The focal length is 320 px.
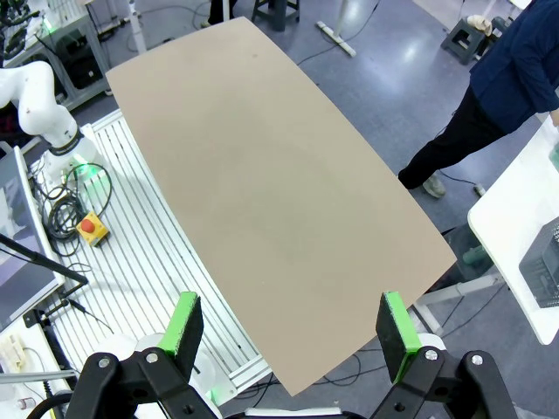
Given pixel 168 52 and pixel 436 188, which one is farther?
pixel 436 188

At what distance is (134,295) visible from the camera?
83.8 centimetres

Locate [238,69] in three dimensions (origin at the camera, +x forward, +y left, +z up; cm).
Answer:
(99.3, 14.5, 50.1)

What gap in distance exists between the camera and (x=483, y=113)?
1061 mm

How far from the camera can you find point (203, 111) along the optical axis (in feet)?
3.003

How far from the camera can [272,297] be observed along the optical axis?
29.28 inches

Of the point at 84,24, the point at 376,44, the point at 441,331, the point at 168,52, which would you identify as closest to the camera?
the point at 168,52

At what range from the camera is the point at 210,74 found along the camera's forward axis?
0.975 m

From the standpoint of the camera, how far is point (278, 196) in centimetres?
83.7

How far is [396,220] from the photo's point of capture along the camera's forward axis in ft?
2.791

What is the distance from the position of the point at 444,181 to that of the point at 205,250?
1832 mm

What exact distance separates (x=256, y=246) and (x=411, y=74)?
2356 mm

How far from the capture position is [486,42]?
8.220 feet

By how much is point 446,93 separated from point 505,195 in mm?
1829

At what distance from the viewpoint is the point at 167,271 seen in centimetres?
87.4

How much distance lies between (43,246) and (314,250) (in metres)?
0.823

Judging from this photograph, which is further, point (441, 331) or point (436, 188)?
point (436, 188)

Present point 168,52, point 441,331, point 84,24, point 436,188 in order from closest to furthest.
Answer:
point 168,52, point 84,24, point 441,331, point 436,188

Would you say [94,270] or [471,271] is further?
[471,271]

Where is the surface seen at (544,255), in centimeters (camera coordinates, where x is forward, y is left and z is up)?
(72.2, -80.8, -11.8)

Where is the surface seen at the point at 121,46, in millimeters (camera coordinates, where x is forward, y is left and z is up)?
(2168, 1339, 1436)

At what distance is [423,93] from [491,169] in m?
0.828

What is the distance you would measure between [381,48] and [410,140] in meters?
1.026
